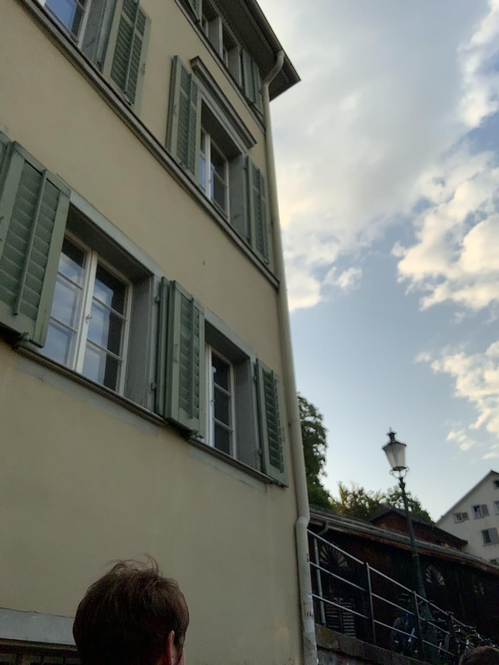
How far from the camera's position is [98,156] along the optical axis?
14.1 ft

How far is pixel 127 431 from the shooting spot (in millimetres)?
3582

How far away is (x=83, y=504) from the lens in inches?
121

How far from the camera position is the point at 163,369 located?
411 cm

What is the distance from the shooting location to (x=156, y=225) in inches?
187

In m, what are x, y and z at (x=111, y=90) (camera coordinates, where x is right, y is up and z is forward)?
(-1.17, 2.03, 4.73)

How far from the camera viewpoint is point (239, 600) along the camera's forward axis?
415 cm

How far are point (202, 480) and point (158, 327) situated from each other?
1204 millimetres

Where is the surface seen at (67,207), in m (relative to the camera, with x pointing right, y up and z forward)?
(-1.22, 0.82, 3.73)

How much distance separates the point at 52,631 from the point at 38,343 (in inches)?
55.9

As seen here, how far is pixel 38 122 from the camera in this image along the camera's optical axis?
3746mm

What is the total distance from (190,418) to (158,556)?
1042 millimetres

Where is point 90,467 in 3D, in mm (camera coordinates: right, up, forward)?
(-911, -781, 3201)

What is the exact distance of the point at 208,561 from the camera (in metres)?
3.92

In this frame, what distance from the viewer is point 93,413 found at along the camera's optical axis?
336 cm

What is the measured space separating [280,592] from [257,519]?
2.44ft

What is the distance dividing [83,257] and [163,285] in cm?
65

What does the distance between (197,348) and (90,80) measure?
232cm
